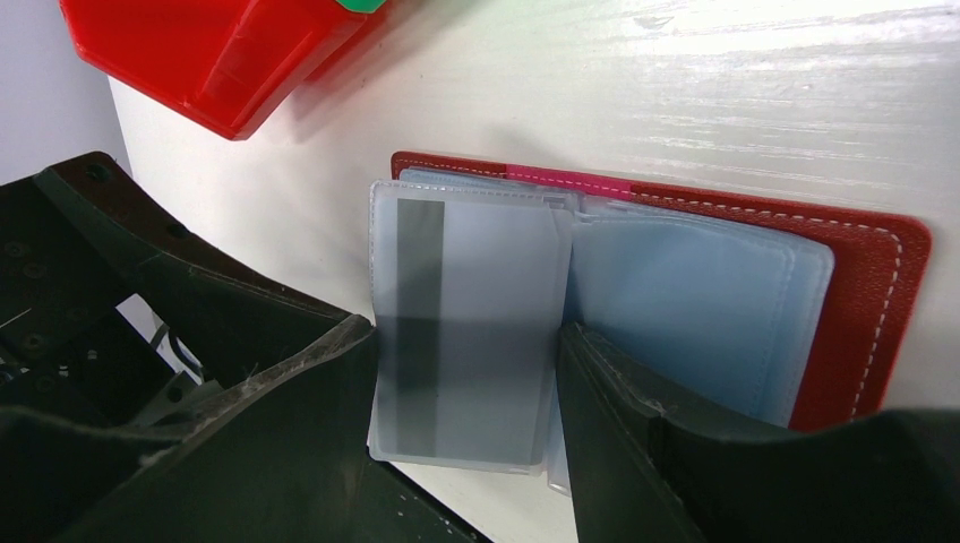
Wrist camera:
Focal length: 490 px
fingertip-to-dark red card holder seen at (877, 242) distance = 100 mm
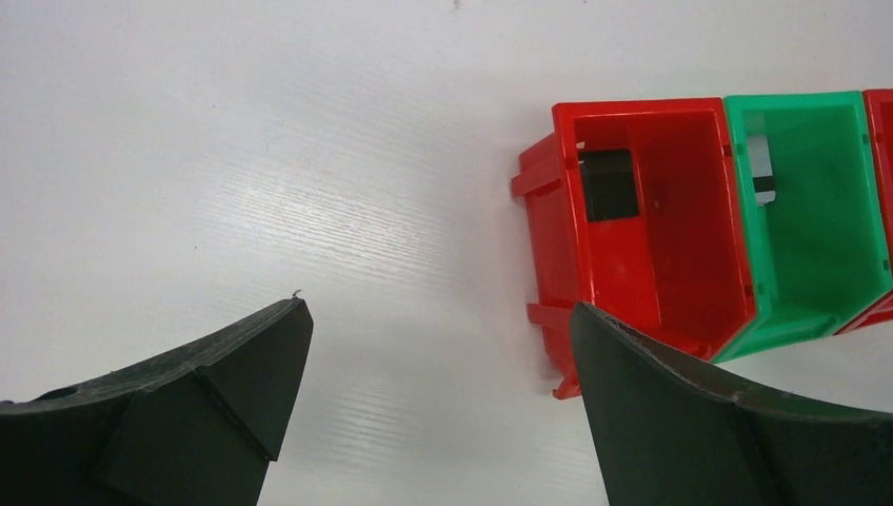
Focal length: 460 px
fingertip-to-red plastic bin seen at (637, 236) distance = 251 mm
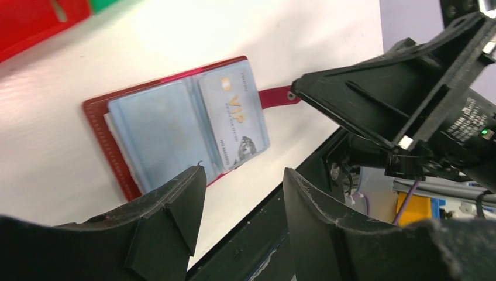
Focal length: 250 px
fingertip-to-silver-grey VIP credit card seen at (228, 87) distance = 118 mm
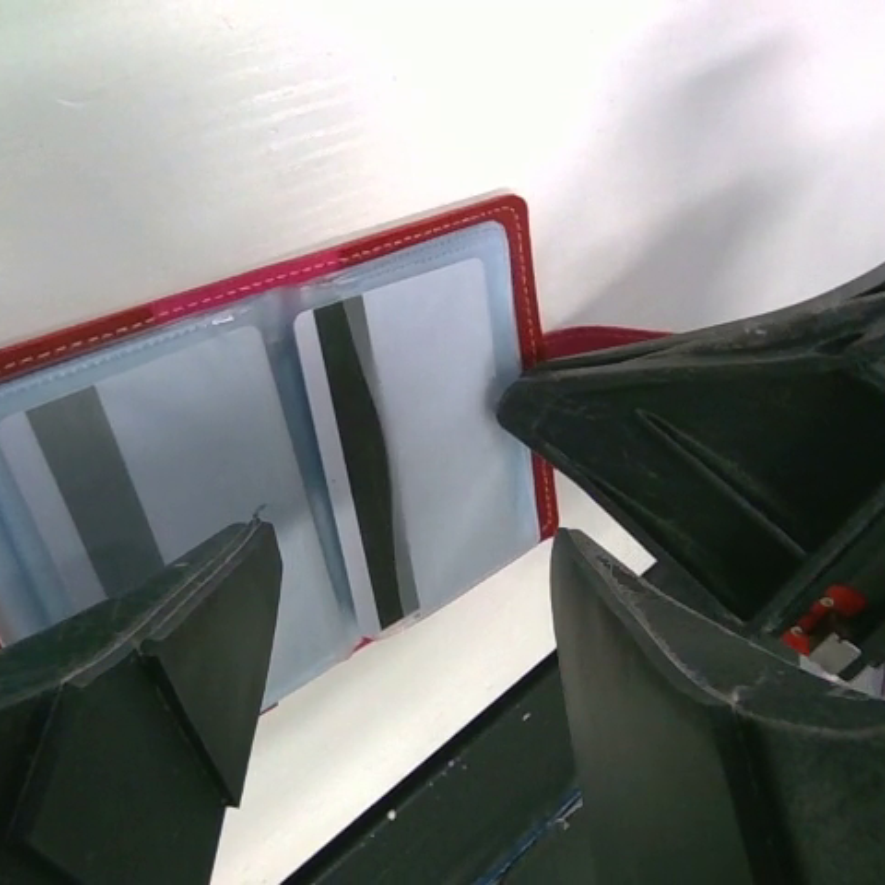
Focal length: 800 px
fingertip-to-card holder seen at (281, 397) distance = 48 mm
